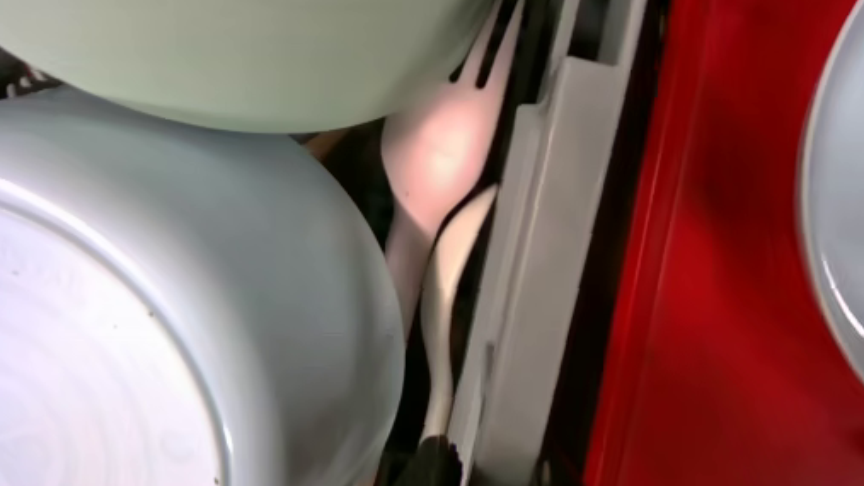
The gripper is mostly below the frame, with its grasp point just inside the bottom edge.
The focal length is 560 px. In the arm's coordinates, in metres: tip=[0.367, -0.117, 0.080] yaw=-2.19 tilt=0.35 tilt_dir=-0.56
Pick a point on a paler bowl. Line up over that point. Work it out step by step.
Paler bowl: pixel (121, 353)
Going straight down, the gripper lands at: (490, 465)
Offset right in the image: about -0.054 m
Offset up in the image: about 0.021 m
Image right, in the arm's axes = (cos(yaw), sin(yaw)) = (cos(-2.19), sin(-2.19)) = (-0.580, -0.814)
Image up, in the arm's axes = (-sin(yaw), cos(yaw)) = (0.814, -0.580)
Move = offset right * image right + offset up * image up = -0.054 * (-0.580, -0.814) + 0.021 * (0.814, -0.580) = (0.048, 0.032) m
Target = tip + move = (0.367, -0.117) + (0.048, 0.032) = (0.415, -0.085) m
Distance to move = sqrt(0.048^2 + 0.032^2) = 0.058 m
Lined up already (within 0.02 m)? 0.058 >= 0.02, so no
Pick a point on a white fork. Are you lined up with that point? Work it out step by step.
White fork: pixel (440, 142)
Going straight down, the gripper lands at: (490, 465)
Offset right in the image: about -0.014 m
Offset up in the image: about 0.060 m
Image right, in the arm's axes = (cos(yaw), sin(yaw)) = (cos(-2.19), sin(-2.19)) = (-0.580, -0.814)
Image up, in the arm's axes = (-sin(yaw), cos(yaw)) = (0.814, -0.580)
Move = offset right * image right + offset up * image up = -0.014 * (-0.580, -0.814) + 0.060 * (0.814, -0.580) = (0.057, -0.023) m
Target = tip + move = (0.367, -0.117) + (0.057, -0.023) = (0.424, -0.140) m
Distance to move = sqrt(0.057^2 + (-0.023)^2) = 0.061 m
Lined up (within 0.02 m)? 0.061 >= 0.02, so no
